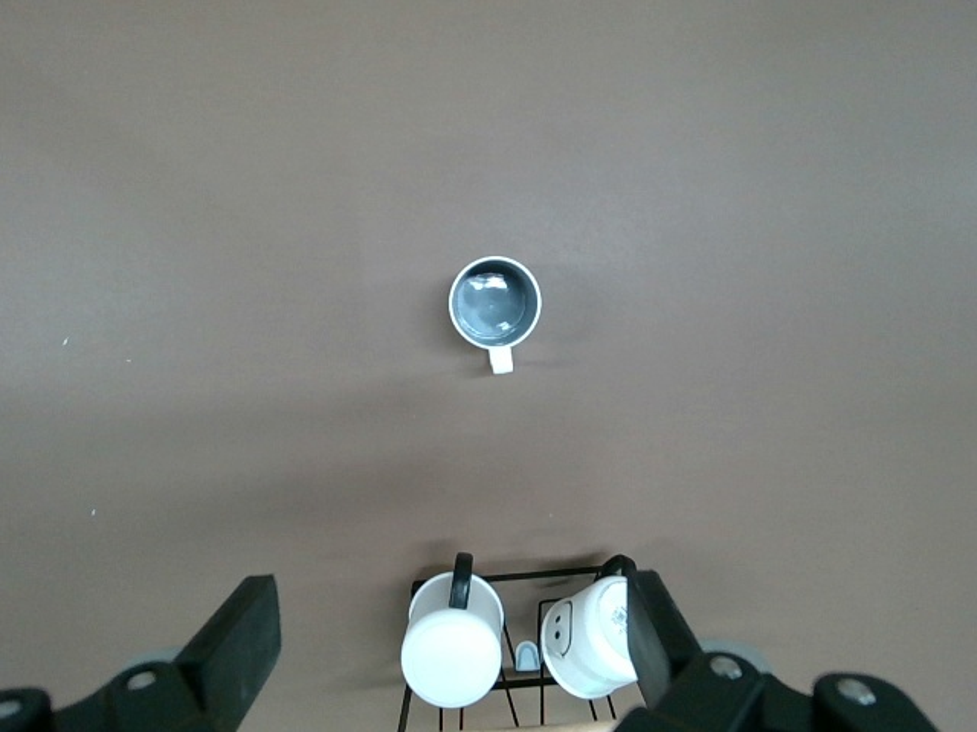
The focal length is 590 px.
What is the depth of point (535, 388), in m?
0.62
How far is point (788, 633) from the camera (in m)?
0.67
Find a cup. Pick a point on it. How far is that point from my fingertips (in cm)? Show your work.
Where the fingertips would meet: pixel (453, 583), depth: about 16.4 cm
Cup: pixel (452, 639), depth: about 49.4 cm
Forward = object depth - fingertip depth = 49.4 - 16.4 = 33.0 cm
Right of the fingertips: about -2.3 cm
Down from the fingertips: about 16.8 cm
Distance = sqrt(forward^2 + right^2 + down^2) = sqrt(33.0^2 + (-2.3)^2 + 16.8^2) = 37.1 cm
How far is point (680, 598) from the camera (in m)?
0.66
